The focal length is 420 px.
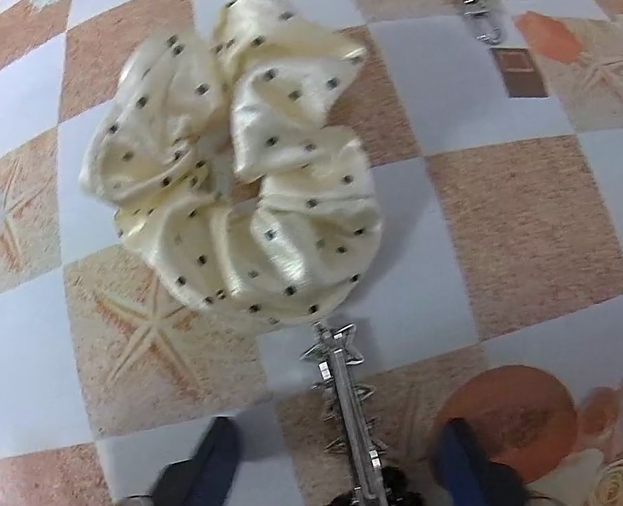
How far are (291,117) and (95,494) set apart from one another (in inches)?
5.46

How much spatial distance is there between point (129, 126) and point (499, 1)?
0.549 feet

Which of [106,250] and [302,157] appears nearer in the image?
[302,157]

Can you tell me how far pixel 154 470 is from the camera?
0.119 meters

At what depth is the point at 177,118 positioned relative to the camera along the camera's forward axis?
107mm

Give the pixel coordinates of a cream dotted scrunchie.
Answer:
[236, 158]

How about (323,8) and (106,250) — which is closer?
(106,250)

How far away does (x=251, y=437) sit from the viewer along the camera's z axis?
120 mm

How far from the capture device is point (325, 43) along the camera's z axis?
0.339 feet

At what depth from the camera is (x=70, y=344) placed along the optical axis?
0.432 ft

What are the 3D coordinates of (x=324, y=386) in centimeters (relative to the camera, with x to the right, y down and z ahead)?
(0.4, 4.0, 12.3)

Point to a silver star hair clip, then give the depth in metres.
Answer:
[351, 431], 0.118 metres

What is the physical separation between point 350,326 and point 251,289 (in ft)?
0.108

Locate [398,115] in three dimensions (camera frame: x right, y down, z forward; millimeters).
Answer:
(30, -50, 144)

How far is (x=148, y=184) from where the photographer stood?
0.106m

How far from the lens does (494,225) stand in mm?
132

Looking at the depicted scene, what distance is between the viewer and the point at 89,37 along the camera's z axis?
16.7cm

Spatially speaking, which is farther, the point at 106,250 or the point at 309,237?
the point at 106,250

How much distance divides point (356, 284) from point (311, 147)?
43 mm
